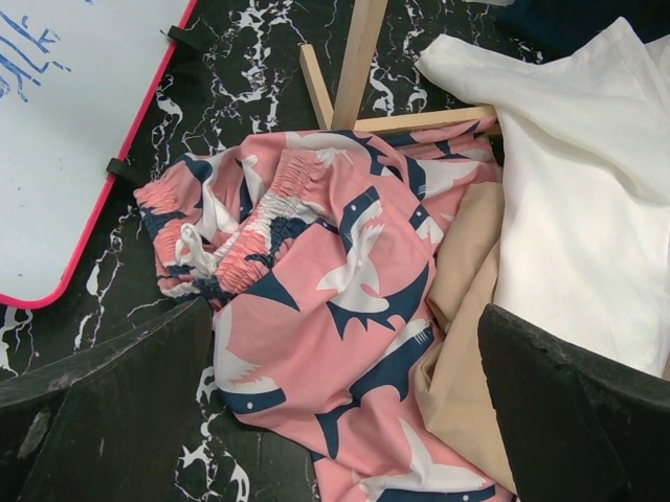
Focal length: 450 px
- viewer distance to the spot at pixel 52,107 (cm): 34.3
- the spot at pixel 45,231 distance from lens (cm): 33.4
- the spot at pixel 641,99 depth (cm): 40.4
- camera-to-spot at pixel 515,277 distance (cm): 33.7
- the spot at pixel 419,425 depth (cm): 31.8
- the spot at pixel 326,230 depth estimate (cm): 34.2
